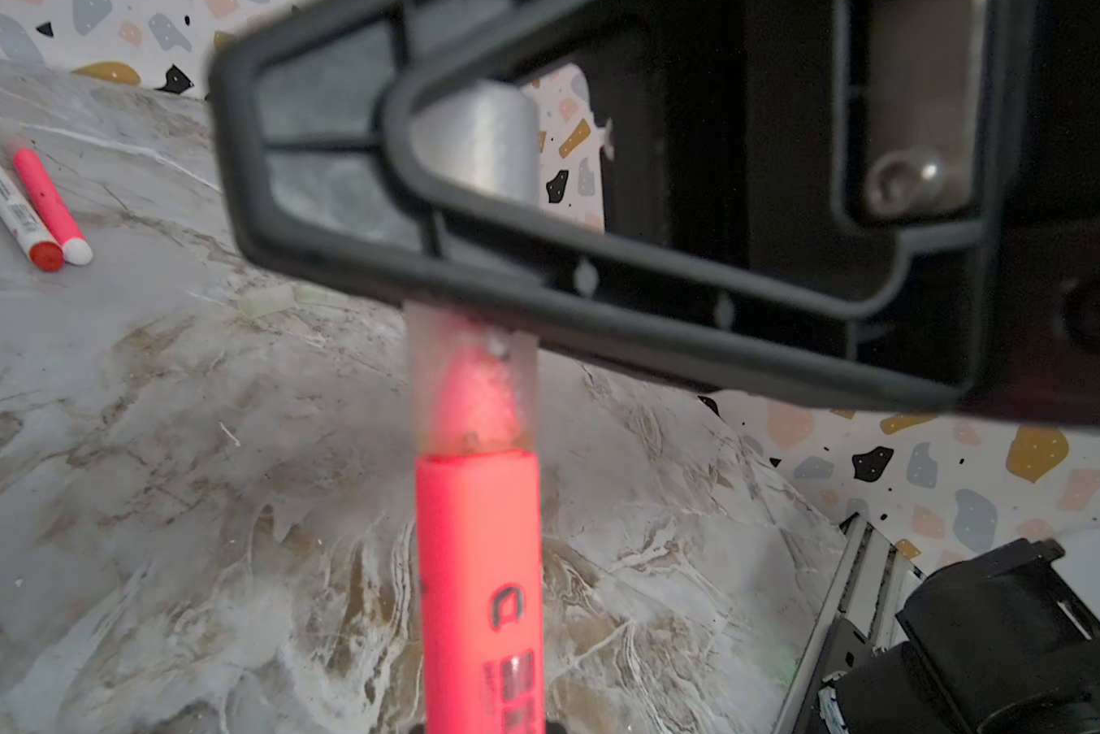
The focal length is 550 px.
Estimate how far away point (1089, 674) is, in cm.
24.5
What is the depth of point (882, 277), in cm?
6.5
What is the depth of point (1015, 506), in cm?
53.7
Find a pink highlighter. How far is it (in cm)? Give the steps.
Position in the image: (482, 727)
Endpoints: (422, 606), (541, 601)
Apparent size = sqrt((541 - 422)^2 + (606 - 601)^2) = 119 px
True size: about 1.4 cm
Distance = focal length * true size / apparent size = 550 * 1.4 / 119 = 6.5 cm
